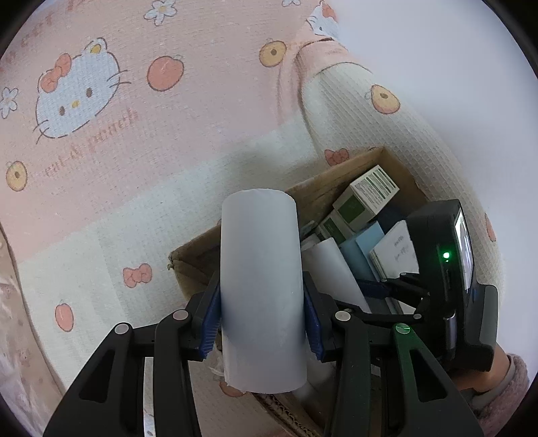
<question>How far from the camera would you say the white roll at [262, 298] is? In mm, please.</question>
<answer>90 mm.</answer>
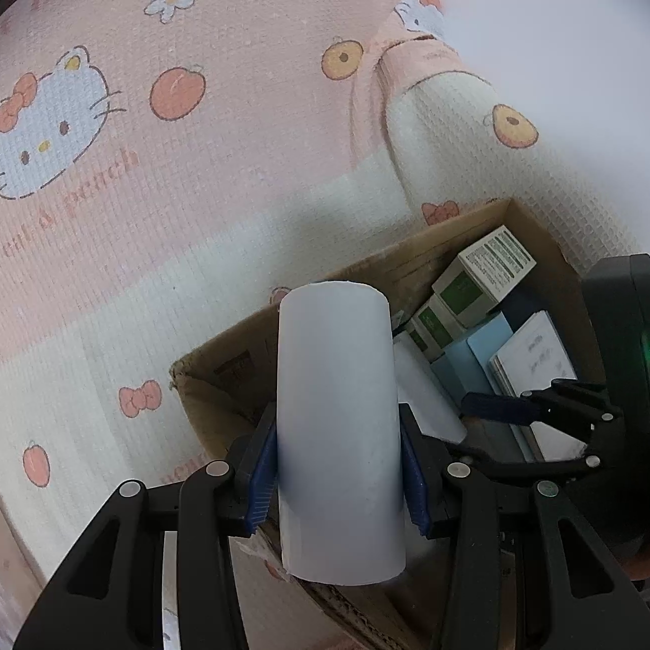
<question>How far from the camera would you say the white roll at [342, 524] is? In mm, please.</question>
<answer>82 mm.</answer>
